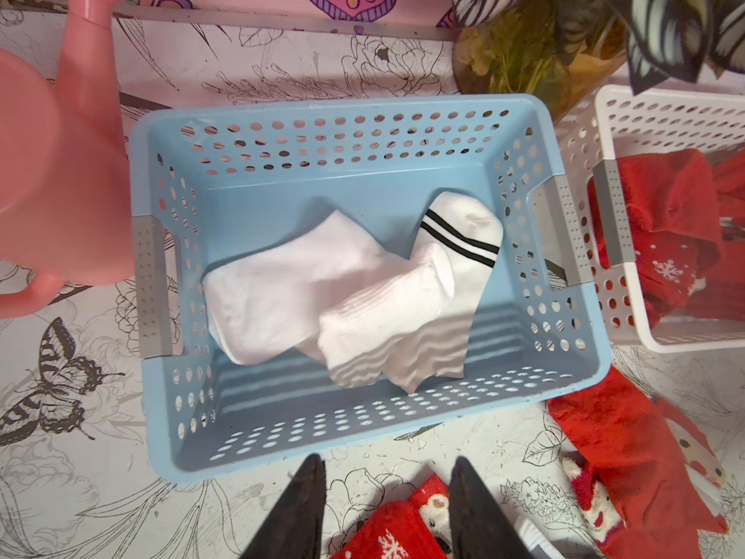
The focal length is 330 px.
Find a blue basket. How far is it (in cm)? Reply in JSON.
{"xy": [240, 176], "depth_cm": 27.9}
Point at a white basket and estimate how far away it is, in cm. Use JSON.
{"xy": [661, 121], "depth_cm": 32.1}
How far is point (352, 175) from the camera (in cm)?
30.7
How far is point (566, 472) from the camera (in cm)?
29.5
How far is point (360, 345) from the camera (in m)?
0.246
